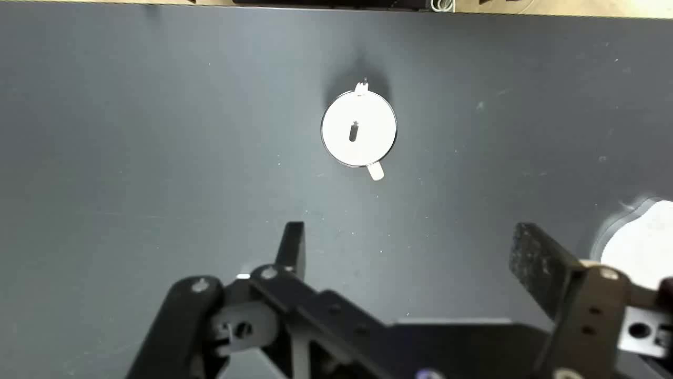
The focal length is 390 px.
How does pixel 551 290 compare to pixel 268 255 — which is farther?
pixel 268 255

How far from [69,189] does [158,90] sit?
212 millimetres

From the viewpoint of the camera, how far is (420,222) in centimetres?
61.4

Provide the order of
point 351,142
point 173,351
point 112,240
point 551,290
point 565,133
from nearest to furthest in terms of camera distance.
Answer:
point 173,351 < point 551,290 < point 351,142 < point 565,133 < point 112,240

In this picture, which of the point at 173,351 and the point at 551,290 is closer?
the point at 173,351

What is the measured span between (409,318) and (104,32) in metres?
0.633

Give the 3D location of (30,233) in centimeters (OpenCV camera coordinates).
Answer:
(-48.3, 6.6, 60.6)

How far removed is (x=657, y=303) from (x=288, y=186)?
511mm

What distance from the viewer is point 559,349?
7.7 centimetres

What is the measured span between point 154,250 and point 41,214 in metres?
0.176

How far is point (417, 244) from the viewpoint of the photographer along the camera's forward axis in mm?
626

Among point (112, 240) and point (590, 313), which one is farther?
point (112, 240)

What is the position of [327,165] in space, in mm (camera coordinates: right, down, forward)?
(-16, -39, 583)

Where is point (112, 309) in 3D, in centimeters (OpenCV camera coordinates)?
(-38.1, 19.9, 65.1)

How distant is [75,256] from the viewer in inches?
24.40

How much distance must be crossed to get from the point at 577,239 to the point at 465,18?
1.294 ft

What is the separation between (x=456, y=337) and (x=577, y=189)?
2.022 ft

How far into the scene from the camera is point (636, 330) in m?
0.114

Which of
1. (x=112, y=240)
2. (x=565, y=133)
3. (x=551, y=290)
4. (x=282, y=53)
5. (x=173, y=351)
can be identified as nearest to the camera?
(x=173, y=351)

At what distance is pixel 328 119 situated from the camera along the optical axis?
18.96 inches

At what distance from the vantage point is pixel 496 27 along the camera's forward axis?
527mm

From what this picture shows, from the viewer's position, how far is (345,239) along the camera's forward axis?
621mm

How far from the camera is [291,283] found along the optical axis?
111mm
